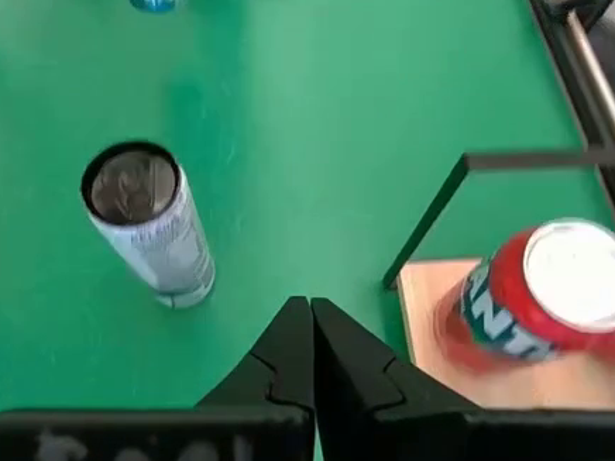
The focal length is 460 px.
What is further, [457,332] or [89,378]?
[89,378]

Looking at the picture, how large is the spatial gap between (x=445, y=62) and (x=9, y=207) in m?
0.465

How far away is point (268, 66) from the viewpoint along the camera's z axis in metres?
0.492

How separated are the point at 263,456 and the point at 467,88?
1.706 feet

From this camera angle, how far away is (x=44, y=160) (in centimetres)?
41.9

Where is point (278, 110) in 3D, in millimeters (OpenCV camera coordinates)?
(-31, -122, 466)

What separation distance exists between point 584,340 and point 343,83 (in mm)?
349

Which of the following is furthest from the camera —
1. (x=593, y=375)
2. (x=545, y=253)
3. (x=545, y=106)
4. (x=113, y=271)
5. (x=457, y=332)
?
(x=545, y=106)

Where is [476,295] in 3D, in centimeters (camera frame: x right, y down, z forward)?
(9.3, 3.6, 26.2)

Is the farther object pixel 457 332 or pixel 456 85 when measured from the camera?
pixel 456 85

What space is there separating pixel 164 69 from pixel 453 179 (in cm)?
35.8

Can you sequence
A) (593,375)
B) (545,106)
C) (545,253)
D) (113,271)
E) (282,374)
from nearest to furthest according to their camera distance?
(282,374), (545,253), (593,375), (113,271), (545,106)

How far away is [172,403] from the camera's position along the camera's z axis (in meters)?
0.337

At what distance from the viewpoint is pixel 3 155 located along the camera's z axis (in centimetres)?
41.8

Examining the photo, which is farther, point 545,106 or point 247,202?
point 545,106

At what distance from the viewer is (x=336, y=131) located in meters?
0.460

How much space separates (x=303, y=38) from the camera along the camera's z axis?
0.515 meters

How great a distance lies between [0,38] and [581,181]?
62.7cm

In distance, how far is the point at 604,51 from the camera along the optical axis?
886 mm

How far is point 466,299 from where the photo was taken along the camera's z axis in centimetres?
27.5

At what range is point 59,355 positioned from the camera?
343mm

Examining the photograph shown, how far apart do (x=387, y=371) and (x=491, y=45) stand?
1.784ft

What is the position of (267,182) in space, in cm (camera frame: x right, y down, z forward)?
(-3.9, -4.5, 42.8)
